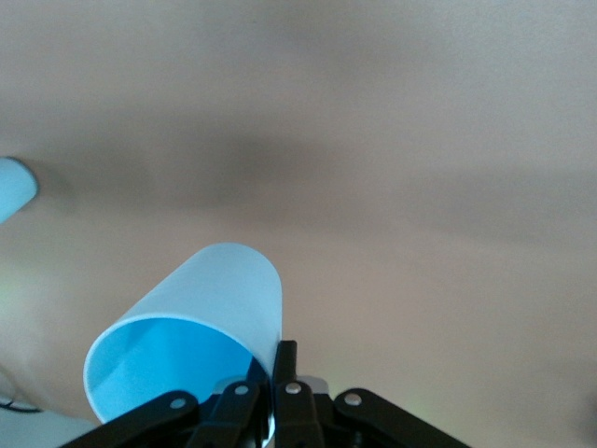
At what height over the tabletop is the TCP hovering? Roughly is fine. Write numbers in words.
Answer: Twenty-two centimetres.
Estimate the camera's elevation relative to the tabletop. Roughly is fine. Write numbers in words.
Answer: Thirty-two centimetres.
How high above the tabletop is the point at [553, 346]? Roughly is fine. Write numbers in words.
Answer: Zero centimetres.
